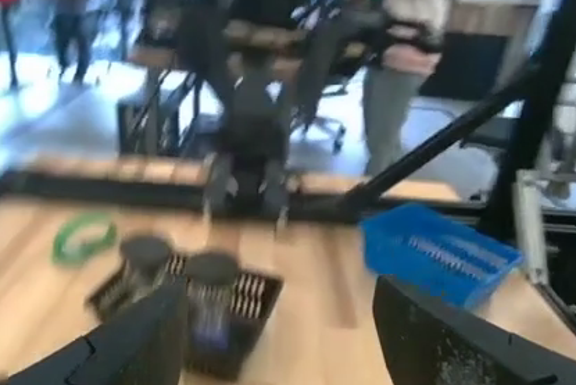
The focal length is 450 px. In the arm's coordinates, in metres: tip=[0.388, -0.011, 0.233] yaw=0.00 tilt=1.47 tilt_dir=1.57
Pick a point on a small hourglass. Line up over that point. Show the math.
Small hourglass: pixel (211, 267)
Spot straight below the gripper: below the image
Offset right in the image ≈ -0.030 m
Offset up in the image ≈ 0.224 m
Image right, in the arm's axes = (cos(yaw), sin(yaw)) = (cos(0.00), sin(0.00)) = (1.000, 0.000)
Image up, in the arm's axes = (-sin(yaw), cos(yaw)) = (0.000, 1.000)
Move = offset right × image right + offset up × image up = -0.030 × (1.000, 0.000) + 0.224 × (0.000, 1.000) = (-0.030, 0.224) m
Target = tip + move = (0.388, -0.011) + (-0.030, 0.224) = (0.358, 0.213) m
Distance to move = √((-0.030)² + 0.224²) = 0.226 m
Lined up before the move (within 0.02 m)? 0.226 ≥ 0.02, so no
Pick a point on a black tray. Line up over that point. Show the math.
Black tray: pixel (211, 360)
Spot straight below the gripper: below the image
Offset right in the image ≈ -0.025 m
Offset up in the image ≈ 0.199 m
Image right, in the arm's axes = (cos(yaw), sin(yaw)) = (cos(0.00), sin(0.00)) = (1.000, 0.000)
Image up, in the arm's axes = (-sin(yaw), cos(yaw)) = (0.000, 1.000)
Move = offset right × image right + offset up × image up = -0.025 × (1.000, 0.000) + 0.199 × (0.000, 1.000) = (-0.025, 0.199) m
Target = tip + move = (0.388, -0.011) + (-0.025, 0.199) = (0.363, 0.188) m
Distance to move = √((-0.025)² + 0.199²) = 0.201 m
Lined up before the move (within 0.02 m)? 0.201 ≥ 0.02, so no
